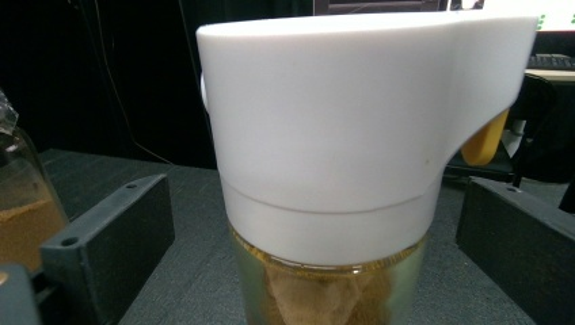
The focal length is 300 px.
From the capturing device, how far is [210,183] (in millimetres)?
309

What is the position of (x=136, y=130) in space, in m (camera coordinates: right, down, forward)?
(-0.671, -0.141, 1.308)

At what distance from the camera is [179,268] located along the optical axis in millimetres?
207

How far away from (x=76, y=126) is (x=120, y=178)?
1.086 metres

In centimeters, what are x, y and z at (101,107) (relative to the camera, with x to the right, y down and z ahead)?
(-76.5, -22.5, 120.4)

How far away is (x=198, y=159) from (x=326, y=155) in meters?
1.329

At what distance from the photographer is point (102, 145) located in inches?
48.97

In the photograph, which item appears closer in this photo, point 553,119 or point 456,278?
point 456,278

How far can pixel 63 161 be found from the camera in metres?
0.343

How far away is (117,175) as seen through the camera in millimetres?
310

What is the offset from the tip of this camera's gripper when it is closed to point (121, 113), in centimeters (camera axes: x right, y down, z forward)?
(-71.8, -21.8, 114.3)

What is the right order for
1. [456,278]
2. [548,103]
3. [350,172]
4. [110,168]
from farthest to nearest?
[548,103]
[110,168]
[456,278]
[350,172]

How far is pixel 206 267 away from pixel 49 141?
1.226 m

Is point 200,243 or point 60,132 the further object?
point 60,132

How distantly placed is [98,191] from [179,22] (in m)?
0.954

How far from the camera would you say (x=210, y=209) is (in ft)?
0.881

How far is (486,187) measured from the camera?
8.0 cm

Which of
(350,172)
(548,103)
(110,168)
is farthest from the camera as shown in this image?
(548,103)

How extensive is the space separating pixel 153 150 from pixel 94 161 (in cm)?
107.7

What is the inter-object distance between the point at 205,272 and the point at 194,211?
2.94 inches

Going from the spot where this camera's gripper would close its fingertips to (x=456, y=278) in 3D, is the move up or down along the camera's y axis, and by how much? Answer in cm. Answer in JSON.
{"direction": "down", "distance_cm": 7.0}

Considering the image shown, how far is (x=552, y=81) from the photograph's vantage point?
42.57 inches

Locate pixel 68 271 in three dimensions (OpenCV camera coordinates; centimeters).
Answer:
(-4.3, 2.1, 5.7)

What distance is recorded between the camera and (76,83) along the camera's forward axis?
111.6 cm

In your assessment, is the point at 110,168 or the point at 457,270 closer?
the point at 457,270

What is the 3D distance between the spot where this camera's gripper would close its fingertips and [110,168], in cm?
29.3

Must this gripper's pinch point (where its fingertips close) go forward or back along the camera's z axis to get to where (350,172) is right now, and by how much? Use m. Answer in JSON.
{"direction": "back", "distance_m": 0.045}
